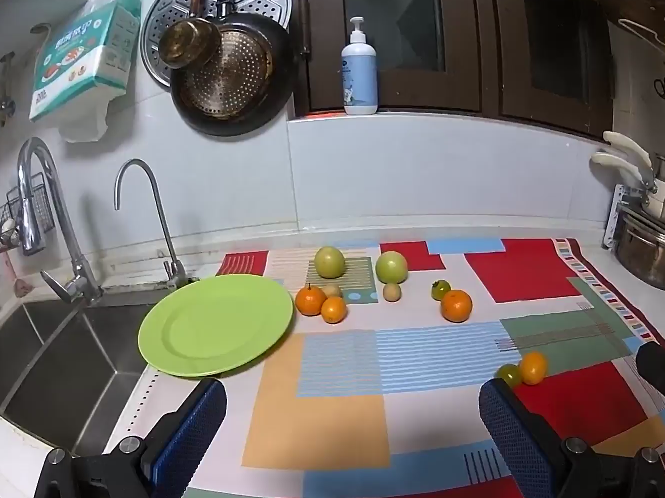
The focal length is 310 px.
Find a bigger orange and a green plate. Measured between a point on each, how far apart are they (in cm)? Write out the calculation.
Bigger orange: at (457, 303), depth ≈ 36.2 cm
Green plate: at (215, 324), depth ≈ 38.6 cm
Difference across the image ≈ 31.5 cm
Depth difference = 38.6 - 36.2 = 2.4 cm
Total distance = √(difference across the image² + depth difference²) = √(31.5² + 2.4²) = 31.6 cm
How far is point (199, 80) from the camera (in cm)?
35.7
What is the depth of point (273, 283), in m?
0.441
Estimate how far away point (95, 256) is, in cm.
54.9
